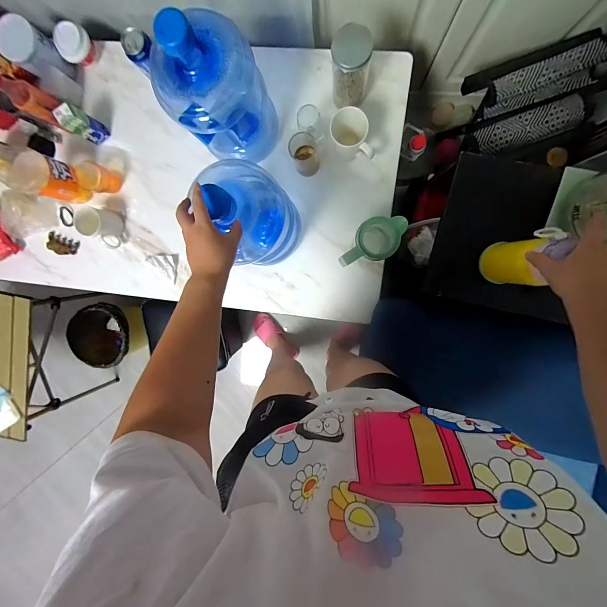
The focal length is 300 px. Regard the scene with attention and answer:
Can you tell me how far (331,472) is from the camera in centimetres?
22.3

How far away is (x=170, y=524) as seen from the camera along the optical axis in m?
0.190

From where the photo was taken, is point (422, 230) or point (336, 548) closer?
point (336, 548)

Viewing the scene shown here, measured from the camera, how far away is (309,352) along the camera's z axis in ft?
4.347

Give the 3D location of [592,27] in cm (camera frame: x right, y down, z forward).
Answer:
(72.3, -69.1, 74.7)

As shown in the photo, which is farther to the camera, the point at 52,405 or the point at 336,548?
the point at 52,405

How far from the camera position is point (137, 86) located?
81.2 centimetres

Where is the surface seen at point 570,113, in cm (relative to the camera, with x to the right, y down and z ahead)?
(66.7, -47.4, 74.5)

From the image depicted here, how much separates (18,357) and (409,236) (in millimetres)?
1285

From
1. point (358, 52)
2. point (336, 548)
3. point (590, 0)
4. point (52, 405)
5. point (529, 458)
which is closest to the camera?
point (336, 548)

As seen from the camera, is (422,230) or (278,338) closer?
(422,230)

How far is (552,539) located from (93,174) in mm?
1137

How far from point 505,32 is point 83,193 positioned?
121.2 centimetres

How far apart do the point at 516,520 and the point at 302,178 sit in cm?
76.4

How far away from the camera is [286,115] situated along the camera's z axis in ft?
2.502

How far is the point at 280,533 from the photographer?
0.613 ft

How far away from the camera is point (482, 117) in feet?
2.661

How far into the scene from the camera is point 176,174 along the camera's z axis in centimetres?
85.0

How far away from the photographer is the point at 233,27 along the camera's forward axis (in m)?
0.525

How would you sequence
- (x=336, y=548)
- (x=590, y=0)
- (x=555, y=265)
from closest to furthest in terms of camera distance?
(x=336, y=548) < (x=555, y=265) < (x=590, y=0)

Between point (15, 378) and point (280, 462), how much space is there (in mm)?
1183

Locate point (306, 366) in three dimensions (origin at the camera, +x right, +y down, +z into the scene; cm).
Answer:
(1.5, 27.9, 131.6)

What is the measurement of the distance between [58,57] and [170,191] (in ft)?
1.274
